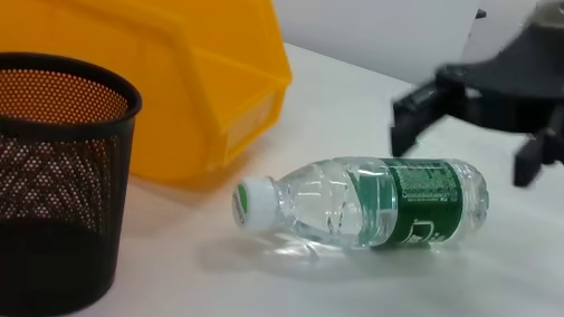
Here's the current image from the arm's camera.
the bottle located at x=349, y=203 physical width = 0.058 metres
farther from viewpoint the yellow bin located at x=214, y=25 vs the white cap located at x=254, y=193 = the yellow bin
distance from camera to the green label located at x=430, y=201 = 0.443 metres
